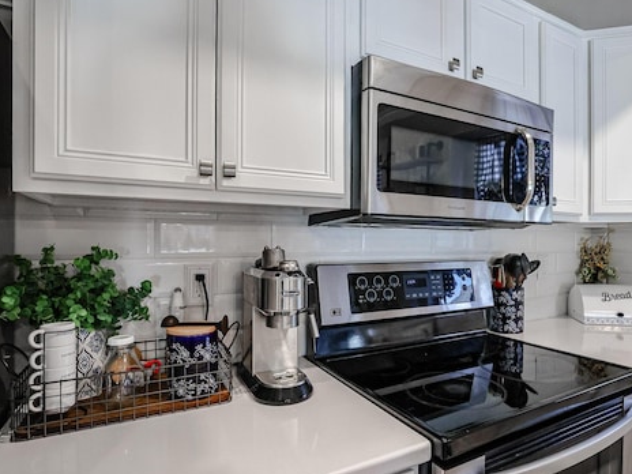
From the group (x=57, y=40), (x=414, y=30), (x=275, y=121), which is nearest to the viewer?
(x=57, y=40)

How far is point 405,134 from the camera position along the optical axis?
1146mm

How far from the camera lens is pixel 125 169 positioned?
911 mm

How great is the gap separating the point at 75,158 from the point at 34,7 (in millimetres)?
285

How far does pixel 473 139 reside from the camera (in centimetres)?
124

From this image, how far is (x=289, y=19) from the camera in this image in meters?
1.06

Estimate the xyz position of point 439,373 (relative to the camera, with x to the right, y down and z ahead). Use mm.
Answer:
(376, 416, 1190)

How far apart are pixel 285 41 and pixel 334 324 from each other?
32.5 inches

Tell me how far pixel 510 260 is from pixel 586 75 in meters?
0.86

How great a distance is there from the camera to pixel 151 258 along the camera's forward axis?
121cm

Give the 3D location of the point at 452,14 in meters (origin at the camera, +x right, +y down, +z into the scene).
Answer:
(0.45, -0.72, 1.31)

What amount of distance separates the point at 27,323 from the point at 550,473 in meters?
1.30

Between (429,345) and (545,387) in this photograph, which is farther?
(429,345)

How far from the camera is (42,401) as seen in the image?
2.89ft

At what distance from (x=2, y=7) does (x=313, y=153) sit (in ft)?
2.78

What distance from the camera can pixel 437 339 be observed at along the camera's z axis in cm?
148

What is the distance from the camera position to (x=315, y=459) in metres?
0.72

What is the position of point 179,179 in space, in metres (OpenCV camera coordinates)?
(-0.30, -0.13, 0.95)

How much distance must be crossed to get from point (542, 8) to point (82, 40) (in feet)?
5.08

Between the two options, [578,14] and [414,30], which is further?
[578,14]

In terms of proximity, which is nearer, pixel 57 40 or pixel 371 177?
pixel 57 40

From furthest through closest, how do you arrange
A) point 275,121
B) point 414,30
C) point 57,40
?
point 414,30 > point 275,121 > point 57,40

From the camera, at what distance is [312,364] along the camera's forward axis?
1282 mm
